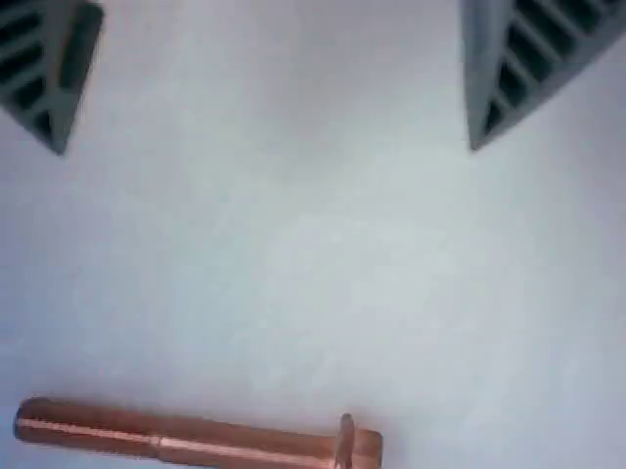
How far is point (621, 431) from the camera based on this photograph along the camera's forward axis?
0.156 m

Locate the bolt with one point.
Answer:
[196,440]

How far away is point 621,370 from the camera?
16.5 cm
